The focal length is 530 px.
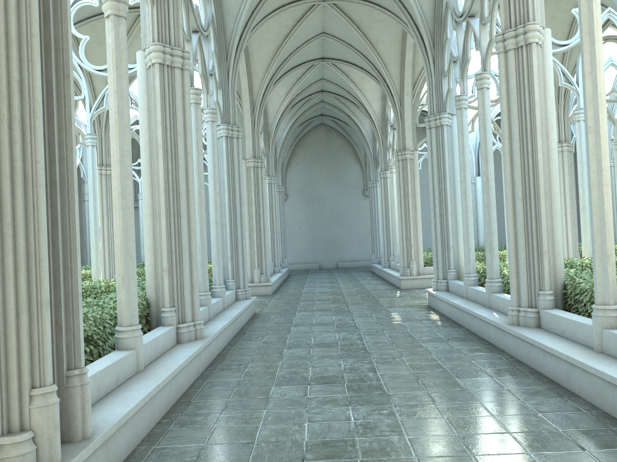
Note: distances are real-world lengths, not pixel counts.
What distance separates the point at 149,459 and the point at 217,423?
0.82 metres

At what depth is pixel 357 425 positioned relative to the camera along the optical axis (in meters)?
4.42

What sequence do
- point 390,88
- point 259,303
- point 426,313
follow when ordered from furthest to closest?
1. point 390,88
2. point 259,303
3. point 426,313

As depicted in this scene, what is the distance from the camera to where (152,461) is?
3.87m

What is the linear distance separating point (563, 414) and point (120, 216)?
170 inches

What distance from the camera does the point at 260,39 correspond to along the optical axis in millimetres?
14888

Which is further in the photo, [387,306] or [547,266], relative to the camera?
[387,306]

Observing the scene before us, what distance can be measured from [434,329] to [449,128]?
463 centimetres

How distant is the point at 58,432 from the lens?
2996mm

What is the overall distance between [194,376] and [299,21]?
36.5ft

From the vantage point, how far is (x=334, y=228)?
1128 inches

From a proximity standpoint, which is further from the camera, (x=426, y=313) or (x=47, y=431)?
(x=426, y=313)

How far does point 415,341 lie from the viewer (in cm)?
780

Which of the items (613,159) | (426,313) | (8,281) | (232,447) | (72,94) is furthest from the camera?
(613,159)

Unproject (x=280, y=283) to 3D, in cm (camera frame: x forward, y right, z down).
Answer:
(1947, -102, 192)

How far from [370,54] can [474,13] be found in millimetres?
6800

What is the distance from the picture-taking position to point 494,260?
8349mm

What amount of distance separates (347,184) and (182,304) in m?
22.6

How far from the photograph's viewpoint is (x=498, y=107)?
2437cm

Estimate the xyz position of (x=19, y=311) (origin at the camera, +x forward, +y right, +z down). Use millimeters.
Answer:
(2921, -1579, 443)

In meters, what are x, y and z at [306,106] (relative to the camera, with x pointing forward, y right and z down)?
(22.94, -0.09, -5.37)

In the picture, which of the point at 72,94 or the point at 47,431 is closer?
the point at 47,431

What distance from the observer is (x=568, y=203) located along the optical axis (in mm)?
15607
